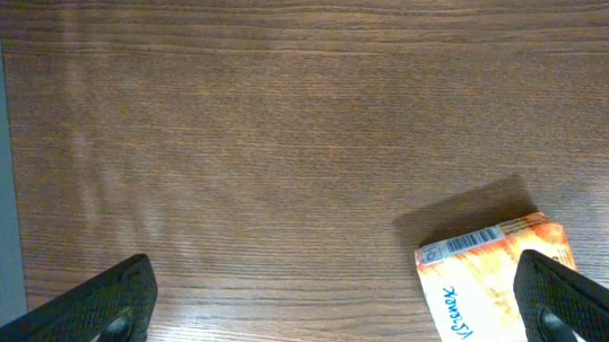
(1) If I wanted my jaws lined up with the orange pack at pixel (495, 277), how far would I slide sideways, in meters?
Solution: 0.081 m to the right
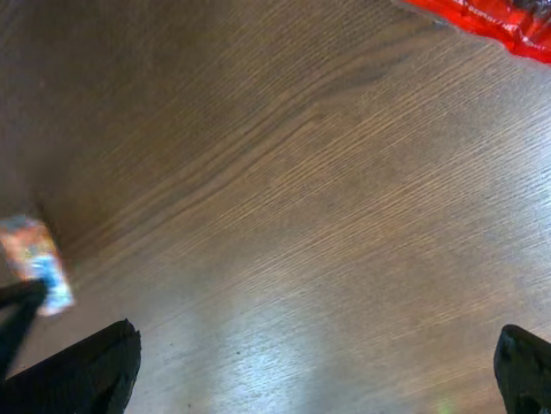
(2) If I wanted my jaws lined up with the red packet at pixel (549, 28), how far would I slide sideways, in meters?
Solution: 0.091 m to the right
